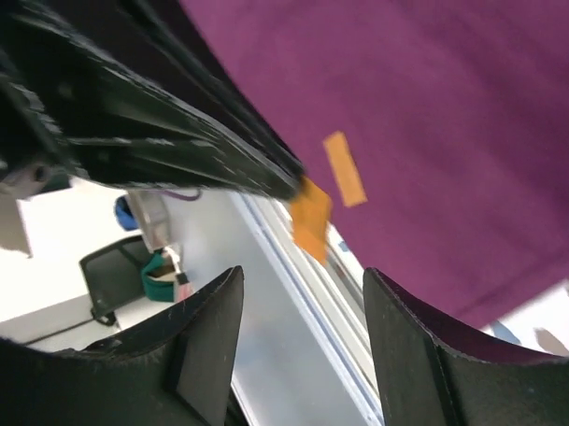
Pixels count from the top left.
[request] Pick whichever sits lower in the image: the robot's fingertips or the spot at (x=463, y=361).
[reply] the spot at (x=463, y=361)
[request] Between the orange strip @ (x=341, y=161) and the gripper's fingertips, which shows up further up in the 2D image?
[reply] the orange strip @ (x=341, y=161)
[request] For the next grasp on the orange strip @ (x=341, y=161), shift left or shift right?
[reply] right
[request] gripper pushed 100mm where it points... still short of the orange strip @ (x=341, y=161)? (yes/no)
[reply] yes
